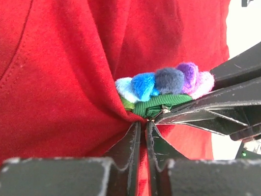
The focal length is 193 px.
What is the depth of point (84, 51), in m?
0.10
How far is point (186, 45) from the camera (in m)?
0.20
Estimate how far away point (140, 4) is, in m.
0.14
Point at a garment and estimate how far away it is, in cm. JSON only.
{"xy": [60, 54], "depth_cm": 9.7}
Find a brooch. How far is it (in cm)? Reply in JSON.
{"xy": [163, 82], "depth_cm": 11.4}
